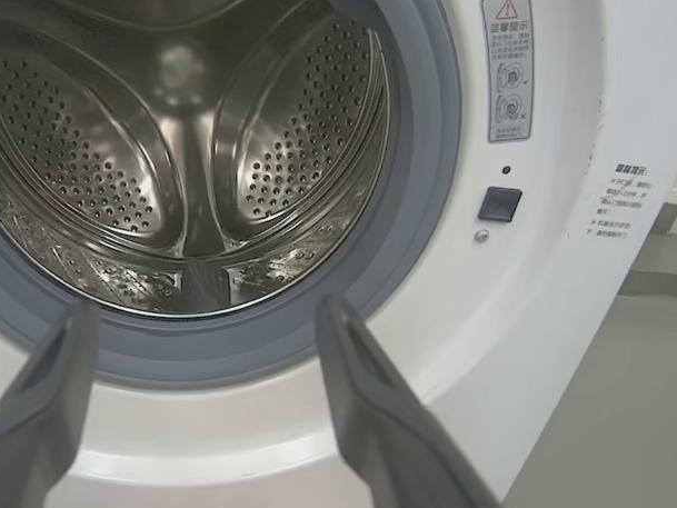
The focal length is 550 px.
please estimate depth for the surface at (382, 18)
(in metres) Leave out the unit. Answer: 0.313
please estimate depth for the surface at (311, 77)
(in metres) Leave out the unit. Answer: 0.663
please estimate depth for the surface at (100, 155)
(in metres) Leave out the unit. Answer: 0.640
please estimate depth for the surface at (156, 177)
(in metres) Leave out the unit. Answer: 0.672
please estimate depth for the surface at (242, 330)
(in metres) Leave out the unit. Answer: 0.403
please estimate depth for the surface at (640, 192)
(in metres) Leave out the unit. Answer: 0.375
